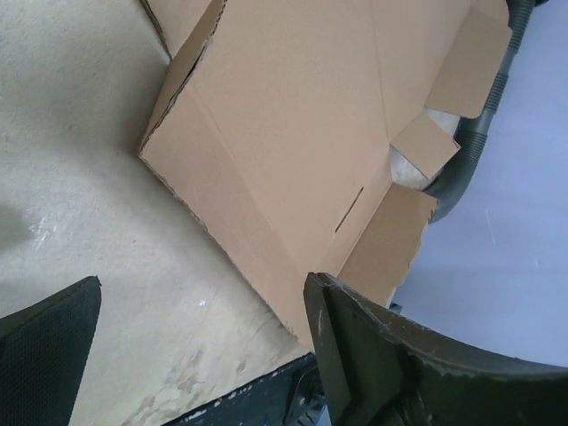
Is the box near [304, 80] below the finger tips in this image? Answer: No
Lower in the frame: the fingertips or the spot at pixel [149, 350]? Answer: The spot at pixel [149, 350]
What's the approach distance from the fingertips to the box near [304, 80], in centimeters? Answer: Roughly 16.4 cm
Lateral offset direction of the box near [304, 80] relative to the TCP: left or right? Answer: Right
